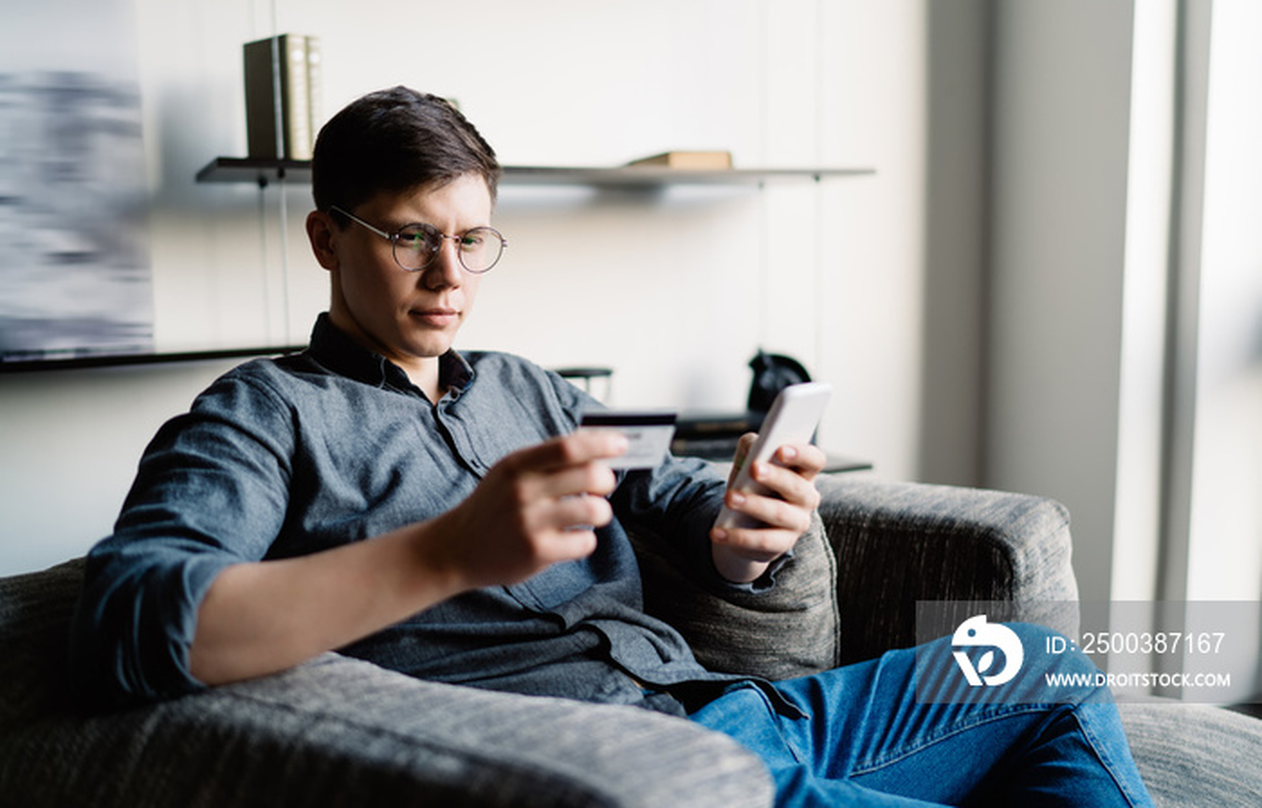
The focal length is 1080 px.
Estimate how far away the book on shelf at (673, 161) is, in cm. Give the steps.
Opposite edges: (627, 162), (733, 162)
Actual span ≈ 22.6 cm
Apparent span = 733 − 627 = 106 px
Depth = focal length × actual span / apparent span = 1080 × 22.6 / 106 = 230.3 cm
